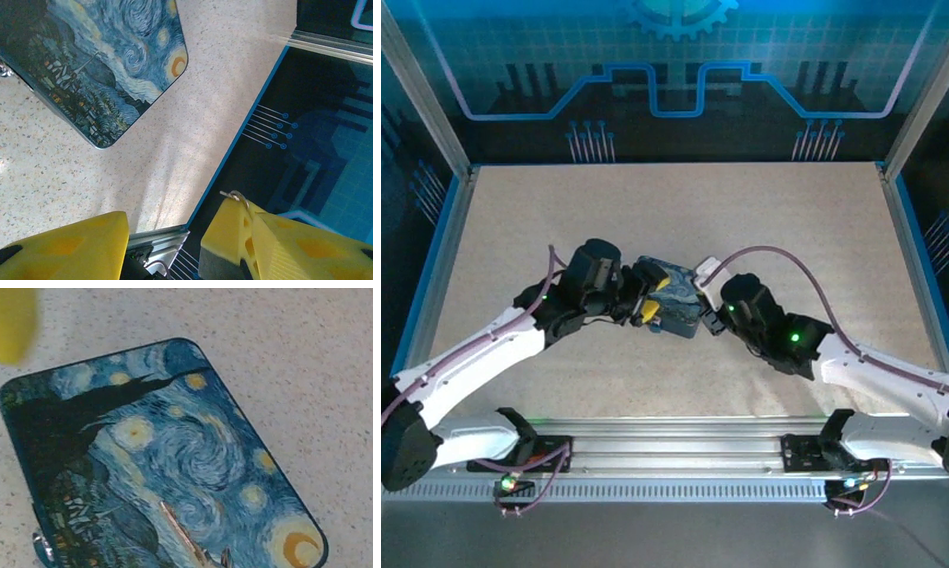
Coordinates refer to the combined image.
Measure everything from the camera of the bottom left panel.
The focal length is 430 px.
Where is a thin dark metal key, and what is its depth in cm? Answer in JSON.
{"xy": [183, 534], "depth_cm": 21.7}
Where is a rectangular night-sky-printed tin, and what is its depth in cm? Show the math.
Position in the image: (207, 441)
Edges: (34, 510), (268, 451)
Size in the image = √((268 - 34)² + (510 - 451)²) = 241 px
Real size ≈ 13.0 cm
Distance = focal length · real size / size in the image = 430 · 13.0 / 241 = 23.2 cm
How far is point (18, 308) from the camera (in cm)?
7.7
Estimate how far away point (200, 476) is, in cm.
23.7
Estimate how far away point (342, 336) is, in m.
0.45
